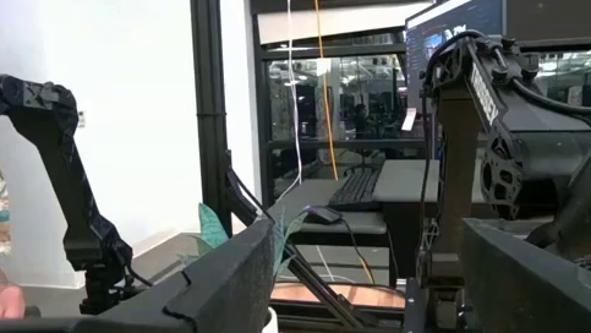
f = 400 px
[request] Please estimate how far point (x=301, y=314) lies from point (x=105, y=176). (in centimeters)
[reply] Looks like 238.6 cm.
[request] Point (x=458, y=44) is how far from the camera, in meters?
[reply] Close to 0.408 m.
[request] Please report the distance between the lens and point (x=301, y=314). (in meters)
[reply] Around 0.672 m.
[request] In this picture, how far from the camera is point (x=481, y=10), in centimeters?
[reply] Looks like 90.0 cm.
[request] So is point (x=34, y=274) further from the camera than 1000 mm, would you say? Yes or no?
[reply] yes
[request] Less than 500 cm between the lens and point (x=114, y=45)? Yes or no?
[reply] yes
